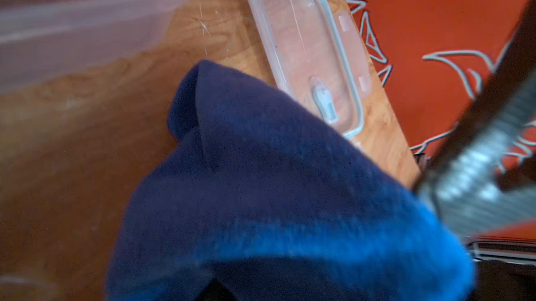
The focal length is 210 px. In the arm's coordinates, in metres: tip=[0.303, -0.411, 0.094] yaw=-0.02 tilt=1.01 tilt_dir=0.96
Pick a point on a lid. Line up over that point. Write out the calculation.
Lid: at (291, 9)
Where the gripper would land: (222, 262)
Gap right in the picture ≈ 0.054 m
Gap up in the picture ≈ 0.264 m
Picture right, in the arm's axes = (cos(yaw), sin(yaw)) = (cos(-0.02), sin(-0.02)) = (1.000, -0.020)
Picture up, in the arm's axes = (-sin(yaw), cos(yaw)) = (0.020, 1.000)
Move = gap right · picture right + gap up · picture up = 0.054 · (1.000, -0.020) + 0.264 · (0.020, 1.000) = (0.059, 0.263) m
New position = tip + move = (0.303, -0.411) + (0.059, 0.263) = (0.362, -0.148) m
Distance to move = √(0.059² + 0.263²) = 0.270 m
Lined up before moving (within 0.02 m)? 0.270 ≥ 0.02, so no
